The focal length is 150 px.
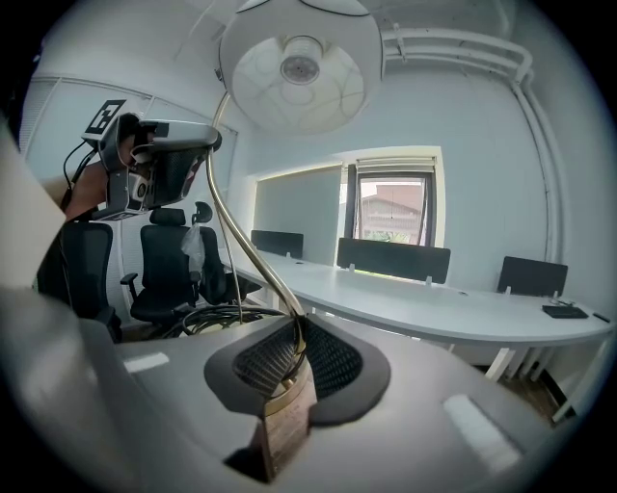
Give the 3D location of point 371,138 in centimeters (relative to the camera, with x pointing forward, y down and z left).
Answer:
(98.0, -87.6, -51.3)

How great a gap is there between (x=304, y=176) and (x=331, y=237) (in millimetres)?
732

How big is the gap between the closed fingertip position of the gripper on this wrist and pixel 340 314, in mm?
486

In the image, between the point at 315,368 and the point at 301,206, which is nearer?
the point at 315,368

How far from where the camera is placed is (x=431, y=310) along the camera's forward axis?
46.2cm

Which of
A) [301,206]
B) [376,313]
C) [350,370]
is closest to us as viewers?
[350,370]

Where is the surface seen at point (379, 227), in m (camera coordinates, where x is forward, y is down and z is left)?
(1.282, -0.163, -0.660)

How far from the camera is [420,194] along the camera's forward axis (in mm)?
1070

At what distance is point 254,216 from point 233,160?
792 mm

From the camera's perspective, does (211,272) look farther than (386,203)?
No

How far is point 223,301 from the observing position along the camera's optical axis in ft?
3.686

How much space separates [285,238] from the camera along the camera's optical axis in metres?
1.415

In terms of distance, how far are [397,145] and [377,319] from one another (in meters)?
1.190

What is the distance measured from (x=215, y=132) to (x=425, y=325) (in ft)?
2.212

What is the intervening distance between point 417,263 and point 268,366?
105.1cm

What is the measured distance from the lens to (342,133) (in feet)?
3.613

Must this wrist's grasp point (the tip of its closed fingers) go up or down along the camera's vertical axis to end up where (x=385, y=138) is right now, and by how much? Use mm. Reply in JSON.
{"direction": "up", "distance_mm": 903}

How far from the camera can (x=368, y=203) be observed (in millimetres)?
1321

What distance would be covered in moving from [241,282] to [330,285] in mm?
888

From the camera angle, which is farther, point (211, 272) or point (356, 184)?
point (356, 184)

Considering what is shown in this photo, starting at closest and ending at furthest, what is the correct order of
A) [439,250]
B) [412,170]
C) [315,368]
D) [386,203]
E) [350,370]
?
[350,370]
[315,368]
[439,250]
[412,170]
[386,203]

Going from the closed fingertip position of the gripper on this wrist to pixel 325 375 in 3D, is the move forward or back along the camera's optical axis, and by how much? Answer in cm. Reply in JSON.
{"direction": "back", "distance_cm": 2.8}

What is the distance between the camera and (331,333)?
0.255 ft

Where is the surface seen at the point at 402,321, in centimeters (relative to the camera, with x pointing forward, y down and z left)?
(41.2, 25.9, -31.8)

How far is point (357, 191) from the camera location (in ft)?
4.321

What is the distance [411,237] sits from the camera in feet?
3.736

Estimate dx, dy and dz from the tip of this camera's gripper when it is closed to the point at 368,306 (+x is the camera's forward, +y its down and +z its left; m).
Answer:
(0.419, 0.190, -0.243)
